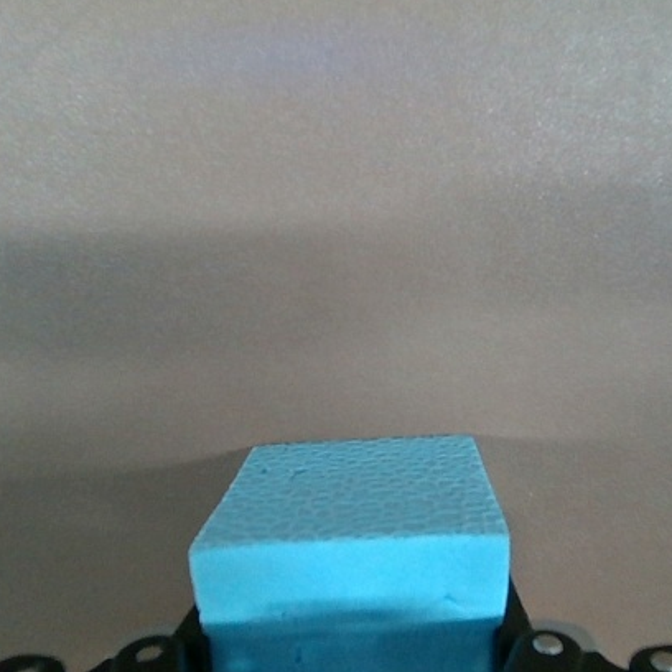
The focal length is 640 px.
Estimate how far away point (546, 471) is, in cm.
17.1
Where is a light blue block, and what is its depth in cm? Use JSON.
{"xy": [350, 560], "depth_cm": 11.4}
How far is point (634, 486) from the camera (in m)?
0.173
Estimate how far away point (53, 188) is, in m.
0.149
